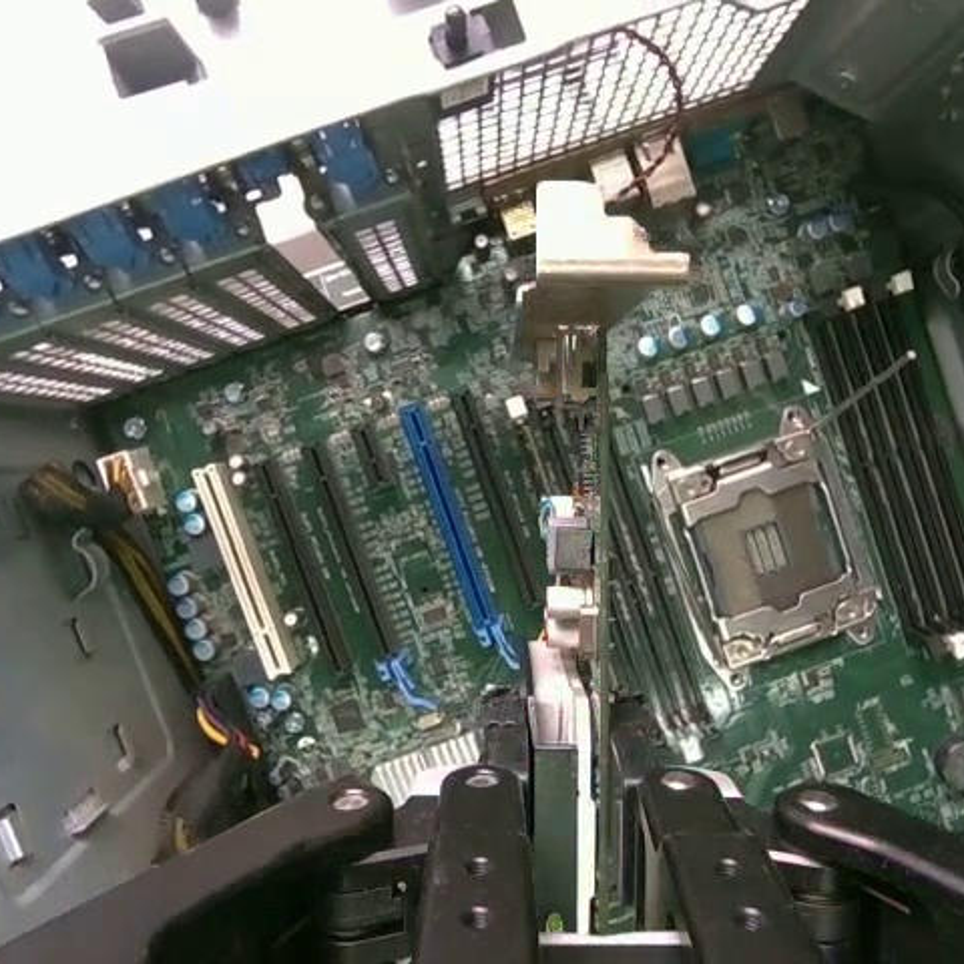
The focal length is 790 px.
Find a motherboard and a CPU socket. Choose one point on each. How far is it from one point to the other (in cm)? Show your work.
Motherboard: pixel (804, 591), depth ≈ 31.6 cm
CPU socket: pixel (758, 521), depth ≈ 31.5 cm
Difference in the image plane ≈ 3.4 cm
Depth difference = 31.6 − 31.5 = 0.1 cm
Straight-line distance = √(difference in the image plane² + depth difference²) = √(3.4² + 0.1²) = 3.4 cm
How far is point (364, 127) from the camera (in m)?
0.191
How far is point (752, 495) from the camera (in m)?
0.314
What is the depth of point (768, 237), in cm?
31.3
